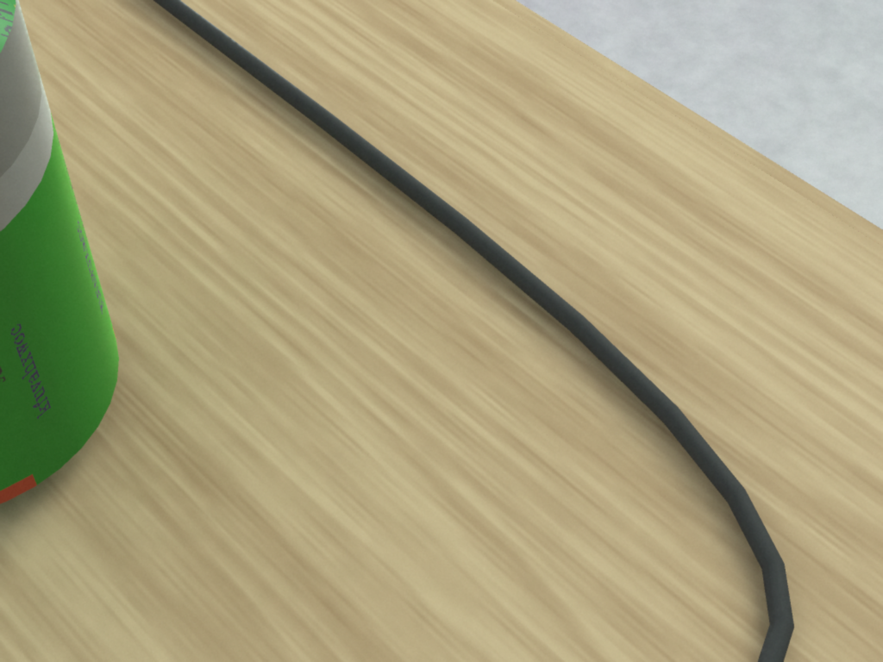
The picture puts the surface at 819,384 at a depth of 27.1 centimetres.
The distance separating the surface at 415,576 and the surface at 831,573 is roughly 7.1 centimetres.
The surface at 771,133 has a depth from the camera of 259.8 centimetres.
